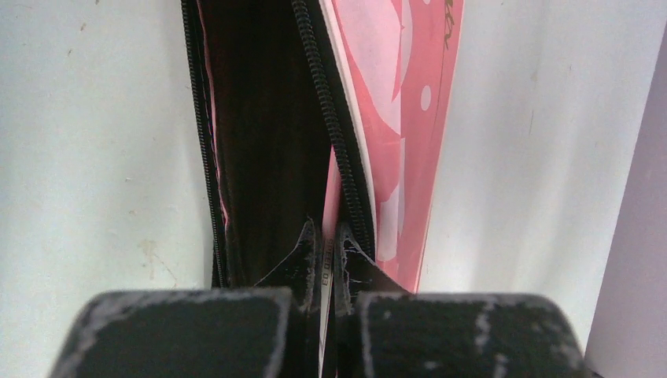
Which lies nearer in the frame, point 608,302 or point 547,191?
point 547,191

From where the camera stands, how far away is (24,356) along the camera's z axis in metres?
0.191

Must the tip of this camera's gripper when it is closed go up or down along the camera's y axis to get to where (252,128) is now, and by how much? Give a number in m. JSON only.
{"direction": "up", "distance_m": 0.055}

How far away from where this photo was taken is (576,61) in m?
0.379

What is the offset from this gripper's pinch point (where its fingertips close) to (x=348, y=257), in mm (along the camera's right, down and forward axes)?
(6, 3, -46)

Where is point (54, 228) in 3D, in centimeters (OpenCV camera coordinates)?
(-15.7, 2.2, 18.6)

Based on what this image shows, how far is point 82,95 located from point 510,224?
15.59 inches

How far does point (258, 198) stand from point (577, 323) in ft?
1.759

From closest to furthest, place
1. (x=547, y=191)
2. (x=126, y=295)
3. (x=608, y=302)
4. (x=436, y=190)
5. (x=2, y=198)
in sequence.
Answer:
(x=126, y=295), (x=2, y=198), (x=436, y=190), (x=547, y=191), (x=608, y=302)

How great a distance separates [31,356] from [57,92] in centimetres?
15.0

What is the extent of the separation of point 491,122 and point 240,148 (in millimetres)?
250

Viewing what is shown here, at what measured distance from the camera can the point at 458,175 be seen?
325mm

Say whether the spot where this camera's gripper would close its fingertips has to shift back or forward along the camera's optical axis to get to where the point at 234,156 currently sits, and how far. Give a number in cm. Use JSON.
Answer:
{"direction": "forward", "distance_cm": 6.2}

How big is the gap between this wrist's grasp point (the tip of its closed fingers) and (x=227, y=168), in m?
0.096

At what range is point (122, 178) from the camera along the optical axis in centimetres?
19.7

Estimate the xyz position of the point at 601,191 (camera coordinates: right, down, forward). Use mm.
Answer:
(364, 3, 459)

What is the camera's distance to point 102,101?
186 millimetres

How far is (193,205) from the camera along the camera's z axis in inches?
8.58

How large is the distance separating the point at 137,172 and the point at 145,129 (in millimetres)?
26

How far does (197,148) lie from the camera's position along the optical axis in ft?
0.698

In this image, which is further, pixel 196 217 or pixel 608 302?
pixel 608 302

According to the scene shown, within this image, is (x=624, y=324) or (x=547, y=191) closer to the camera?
(x=547, y=191)

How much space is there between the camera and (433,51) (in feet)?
0.900

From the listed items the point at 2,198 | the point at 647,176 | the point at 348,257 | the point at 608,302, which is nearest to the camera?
the point at 348,257

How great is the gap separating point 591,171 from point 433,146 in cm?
28.3

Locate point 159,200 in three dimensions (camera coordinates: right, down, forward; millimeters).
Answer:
(-109, 7, 208)

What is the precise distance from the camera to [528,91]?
0.351 m
